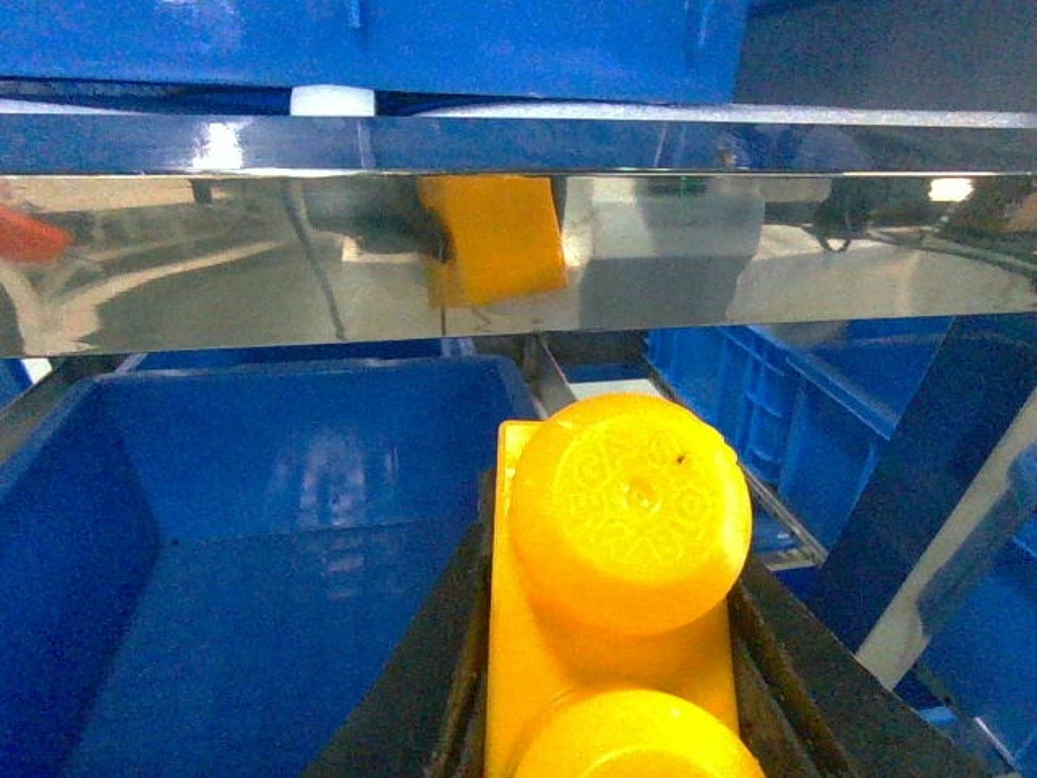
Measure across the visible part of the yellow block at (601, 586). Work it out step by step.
True span ≈ 2.7 cm
Opposite edges: (493, 586), (729, 586)
Apparent span = 729 - 493 = 236 px
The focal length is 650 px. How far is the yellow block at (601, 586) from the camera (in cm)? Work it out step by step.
Depth = focal length * true span / apparent span = 650 * 2.7 / 236 = 7.4 cm
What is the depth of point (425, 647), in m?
0.069
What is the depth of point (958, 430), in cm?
22.3
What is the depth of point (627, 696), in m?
0.065
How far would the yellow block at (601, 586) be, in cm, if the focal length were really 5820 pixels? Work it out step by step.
Depth = focal length * true span / apparent span = 5820 * 2.7 / 236 = 66.6 cm
